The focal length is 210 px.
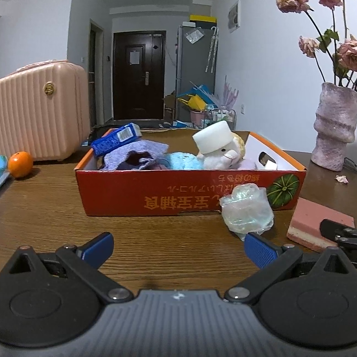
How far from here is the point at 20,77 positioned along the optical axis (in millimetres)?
320

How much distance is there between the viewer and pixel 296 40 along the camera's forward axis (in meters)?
0.824

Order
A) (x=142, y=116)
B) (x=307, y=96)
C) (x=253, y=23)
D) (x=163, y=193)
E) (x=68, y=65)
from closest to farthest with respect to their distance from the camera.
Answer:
(x=163, y=193) < (x=68, y=65) < (x=307, y=96) < (x=253, y=23) < (x=142, y=116)

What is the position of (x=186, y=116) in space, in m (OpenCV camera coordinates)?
(0.109, -0.907, 2.908)

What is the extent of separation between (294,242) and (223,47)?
269.1 centimetres

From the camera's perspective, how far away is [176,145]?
1.532ft

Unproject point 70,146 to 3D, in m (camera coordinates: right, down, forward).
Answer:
(-0.249, -0.074, 0.424)

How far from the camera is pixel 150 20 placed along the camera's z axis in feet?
11.610

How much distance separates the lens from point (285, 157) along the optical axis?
328mm

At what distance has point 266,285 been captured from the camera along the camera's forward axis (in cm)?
6.2

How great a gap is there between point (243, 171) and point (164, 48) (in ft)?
15.408

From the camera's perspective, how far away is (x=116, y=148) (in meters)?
0.303

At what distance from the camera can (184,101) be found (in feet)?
8.608

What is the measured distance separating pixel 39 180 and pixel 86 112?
227 mm

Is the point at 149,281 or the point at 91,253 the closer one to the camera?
the point at 91,253

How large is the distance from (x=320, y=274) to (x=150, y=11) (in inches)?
197.90

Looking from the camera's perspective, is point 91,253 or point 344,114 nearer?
point 91,253
